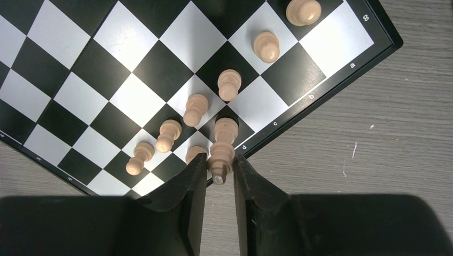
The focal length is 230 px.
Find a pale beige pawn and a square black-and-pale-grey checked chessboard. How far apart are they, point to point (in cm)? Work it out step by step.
Pale beige pawn: pixel (143, 150), depth ~ 18.3 cm
Square black-and-pale-grey checked chessboard: pixel (107, 61), depth ~ 15.8 cm
Difference across the image ~ 6.6 cm
Depth difference = 18.3 - 15.8 = 2.5 cm
Distance = sqrt(difference across the image**2 + depth difference**2) = sqrt(6.6**2 + 2.5**2) = 7.1 cm
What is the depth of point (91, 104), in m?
0.175
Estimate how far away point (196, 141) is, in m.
0.185
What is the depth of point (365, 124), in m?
0.186
